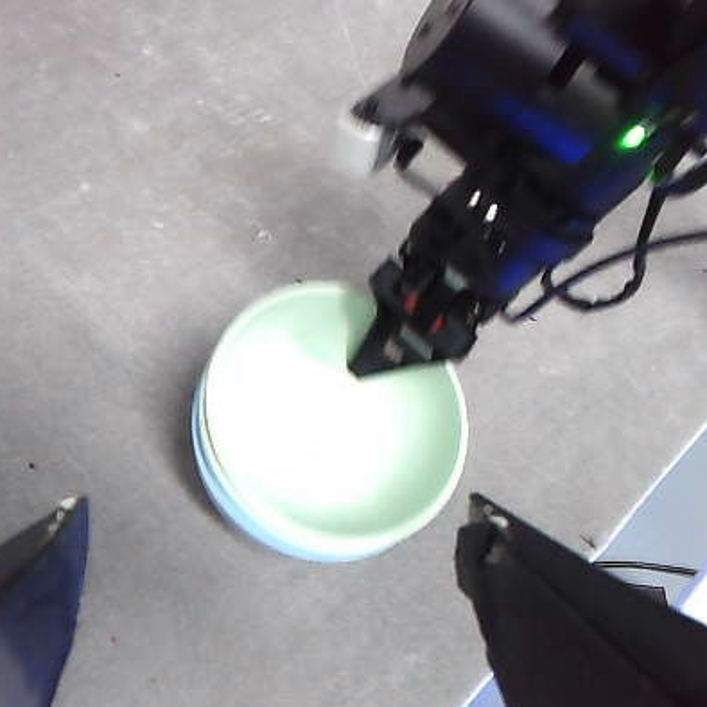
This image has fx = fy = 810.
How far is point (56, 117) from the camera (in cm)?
62.2
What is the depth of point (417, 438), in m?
0.440
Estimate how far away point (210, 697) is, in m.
0.414
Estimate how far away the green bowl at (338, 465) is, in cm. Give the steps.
Real size ≈ 14.1 cm
Opposite edges: (222, 337), (429, 518)
Size in pixels = √((429 − 222)² + (518 − 337)²) = 275 px
Distance from the camera = focal length × real size / size in pixels = 810 × 14.1 / 275 = 41.5 cm
